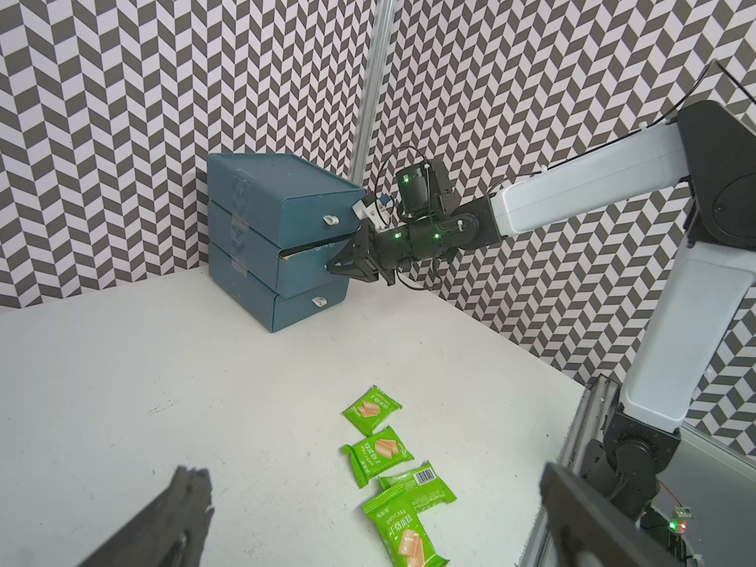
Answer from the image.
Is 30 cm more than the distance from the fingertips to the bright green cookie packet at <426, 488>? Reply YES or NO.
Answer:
NO.
